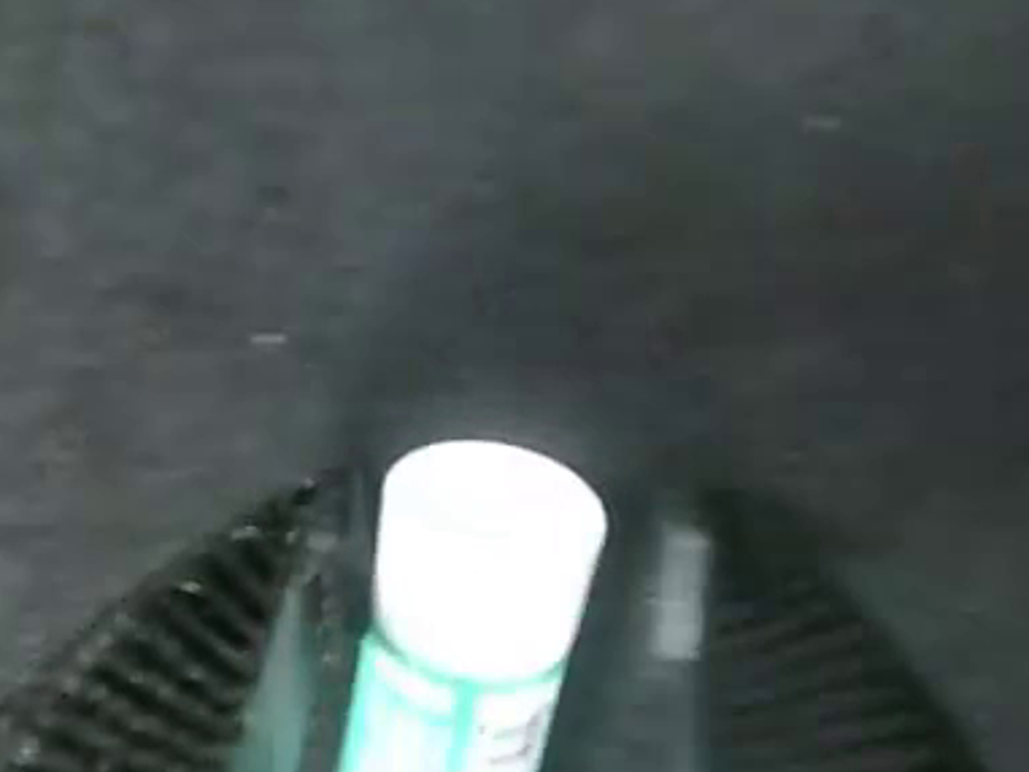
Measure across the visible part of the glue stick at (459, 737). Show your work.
Physical size ~ 2.1 cm
Opposite edges: (350, 716), (541, 753)
Size in pixels = sqrt((541 - 350)**2 + (753 - 716)**2) = 195 px
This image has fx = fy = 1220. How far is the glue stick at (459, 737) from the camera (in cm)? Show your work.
Distance from the camera = focal length * physical size / size in pixels = 1220 * 2.1 / 195 = 13.1 cm
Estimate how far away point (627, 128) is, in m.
0.11
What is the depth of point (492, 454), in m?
0.12
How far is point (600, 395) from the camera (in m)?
0.12
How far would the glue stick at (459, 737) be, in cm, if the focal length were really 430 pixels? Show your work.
Distance from the camera = focal length * physical size / size in pixels = 430 * 2.1 / 195 = 4.6 cm
